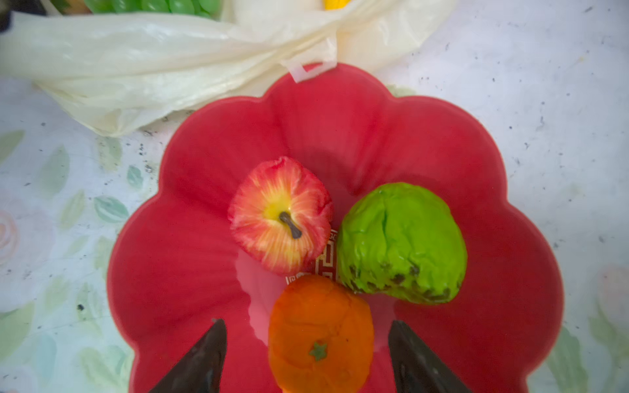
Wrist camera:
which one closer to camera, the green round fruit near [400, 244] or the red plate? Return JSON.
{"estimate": "green round fruit"}
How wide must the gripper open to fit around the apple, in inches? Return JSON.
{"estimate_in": 2.2}
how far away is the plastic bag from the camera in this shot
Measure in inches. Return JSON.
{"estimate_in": 5.3}
